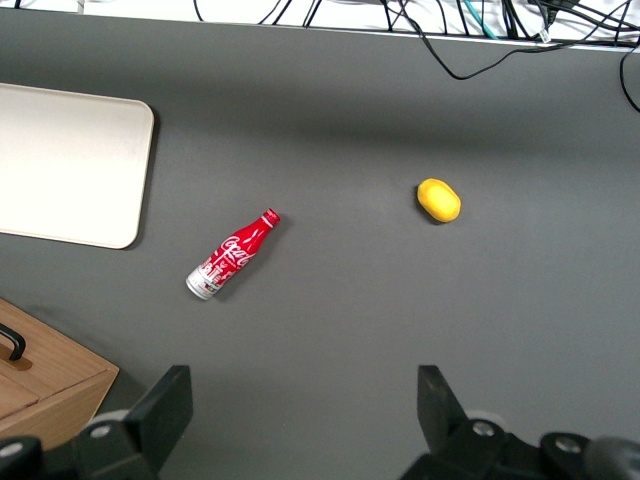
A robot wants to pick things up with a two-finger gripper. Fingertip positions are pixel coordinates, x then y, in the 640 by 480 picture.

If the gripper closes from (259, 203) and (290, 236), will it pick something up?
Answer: No

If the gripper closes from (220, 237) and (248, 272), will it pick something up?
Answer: Yes

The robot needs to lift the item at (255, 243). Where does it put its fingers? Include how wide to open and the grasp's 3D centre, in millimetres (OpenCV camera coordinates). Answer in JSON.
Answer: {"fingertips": [[223, 238], [251, 267]], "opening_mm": 72, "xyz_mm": [-155, 22, 682]}

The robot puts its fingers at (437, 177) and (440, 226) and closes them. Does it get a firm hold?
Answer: Yes

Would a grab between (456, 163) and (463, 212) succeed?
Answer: No

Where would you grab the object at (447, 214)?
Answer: [[422, 215], [452, 186]]

